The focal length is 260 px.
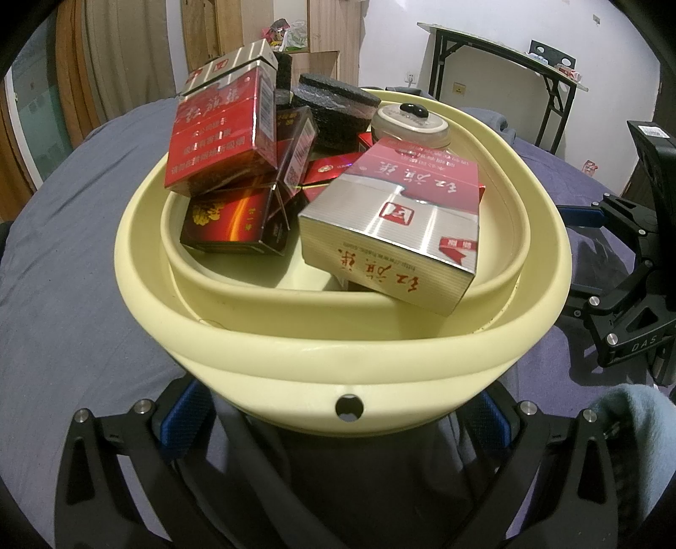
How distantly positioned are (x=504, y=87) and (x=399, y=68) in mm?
859

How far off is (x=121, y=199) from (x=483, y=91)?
2.29 meters

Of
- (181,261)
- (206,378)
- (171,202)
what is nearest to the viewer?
(206,378)

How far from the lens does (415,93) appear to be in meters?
0.25

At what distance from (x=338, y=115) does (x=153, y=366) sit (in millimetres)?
195

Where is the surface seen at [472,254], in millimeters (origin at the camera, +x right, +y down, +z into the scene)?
(41, -7, 69)

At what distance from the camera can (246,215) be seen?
0.11m

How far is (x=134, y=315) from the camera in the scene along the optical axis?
0.08m

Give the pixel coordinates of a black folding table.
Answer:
(494, 48)

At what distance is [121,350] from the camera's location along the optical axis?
0.326 feet

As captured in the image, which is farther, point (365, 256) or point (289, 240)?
point (289, 240)

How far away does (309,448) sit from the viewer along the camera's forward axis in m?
0.09

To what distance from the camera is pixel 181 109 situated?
0.351ft

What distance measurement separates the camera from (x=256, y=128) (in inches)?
3.80

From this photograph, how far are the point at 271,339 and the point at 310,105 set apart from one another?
0.544 ft

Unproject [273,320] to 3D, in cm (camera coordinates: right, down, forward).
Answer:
(-2.2, 1.5, 9.1)

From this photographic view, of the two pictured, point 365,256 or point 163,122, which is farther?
point 163,122

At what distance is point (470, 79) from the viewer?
1.36 meters
